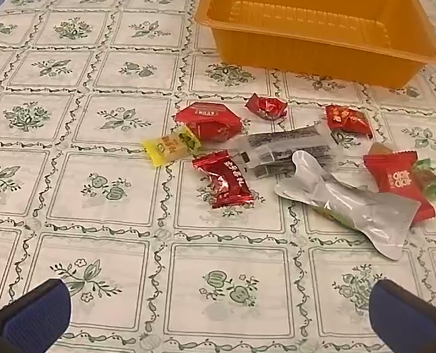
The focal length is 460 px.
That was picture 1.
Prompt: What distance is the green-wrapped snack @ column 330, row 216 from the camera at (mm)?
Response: 351 mm.

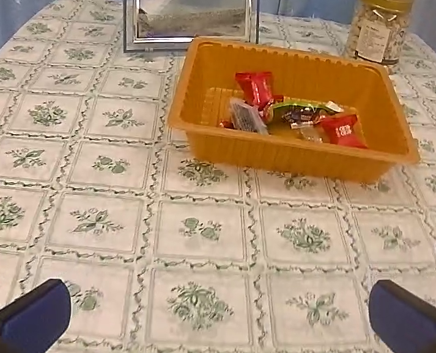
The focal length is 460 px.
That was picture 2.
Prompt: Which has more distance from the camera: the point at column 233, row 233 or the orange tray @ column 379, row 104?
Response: The orange tray @ column 379, row 104.

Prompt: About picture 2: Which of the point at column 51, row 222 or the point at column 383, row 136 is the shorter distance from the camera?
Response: The point at column 51, row 222.

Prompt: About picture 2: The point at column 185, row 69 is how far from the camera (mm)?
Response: 532 mm.

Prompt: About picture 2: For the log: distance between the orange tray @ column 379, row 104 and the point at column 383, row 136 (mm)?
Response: 58 mm.

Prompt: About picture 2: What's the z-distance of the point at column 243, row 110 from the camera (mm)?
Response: 537 mm.

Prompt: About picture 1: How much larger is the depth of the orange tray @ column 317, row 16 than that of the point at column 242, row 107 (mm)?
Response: 142 mm.

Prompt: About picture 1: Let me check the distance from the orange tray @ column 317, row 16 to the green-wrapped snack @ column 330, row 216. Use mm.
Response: 351 mm.

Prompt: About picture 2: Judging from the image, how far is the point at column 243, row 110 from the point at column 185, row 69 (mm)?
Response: 85 mm.

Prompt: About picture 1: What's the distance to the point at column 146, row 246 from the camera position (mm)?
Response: 328 mm.

